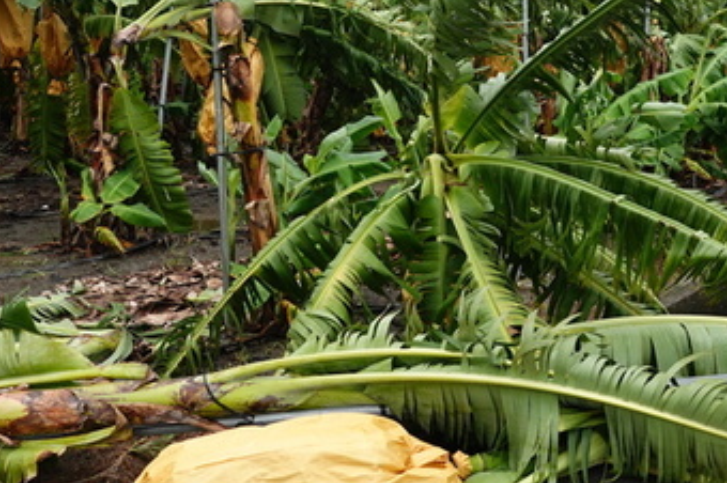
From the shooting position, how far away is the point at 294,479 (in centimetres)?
220

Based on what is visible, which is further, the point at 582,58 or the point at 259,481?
the point at 582,58

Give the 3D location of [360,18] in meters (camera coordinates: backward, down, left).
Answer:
(-4.25, -1.09, 0.02)

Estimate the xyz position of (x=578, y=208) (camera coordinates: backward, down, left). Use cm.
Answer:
(-316, -12, -77)

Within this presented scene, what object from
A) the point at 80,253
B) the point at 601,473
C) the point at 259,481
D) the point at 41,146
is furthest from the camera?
the point at 41,146

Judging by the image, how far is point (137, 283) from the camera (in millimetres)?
4750

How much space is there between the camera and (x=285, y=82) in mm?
5114

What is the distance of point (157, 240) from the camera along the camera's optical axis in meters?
5.87

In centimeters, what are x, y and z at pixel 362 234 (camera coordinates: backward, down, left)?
(-323, -3, 0)

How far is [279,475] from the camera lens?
220cm

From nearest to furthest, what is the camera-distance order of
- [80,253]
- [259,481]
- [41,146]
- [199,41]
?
[259,481]
[199,41]
[80,253]
[41,146]

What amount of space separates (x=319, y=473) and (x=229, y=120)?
2049mm

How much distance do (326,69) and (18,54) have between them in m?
2.92

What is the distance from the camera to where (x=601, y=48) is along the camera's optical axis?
3241 mm

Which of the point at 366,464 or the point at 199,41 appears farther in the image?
the point at 199,41

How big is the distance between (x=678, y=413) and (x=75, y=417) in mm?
1641

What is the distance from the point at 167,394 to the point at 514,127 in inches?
67.8

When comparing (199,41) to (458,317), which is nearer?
(458,317)

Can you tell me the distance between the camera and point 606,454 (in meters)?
2.70

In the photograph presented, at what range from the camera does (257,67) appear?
4.21m

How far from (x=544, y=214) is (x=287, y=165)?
147 centimetres

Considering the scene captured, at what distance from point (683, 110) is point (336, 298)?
3.12 meters

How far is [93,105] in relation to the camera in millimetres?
6564
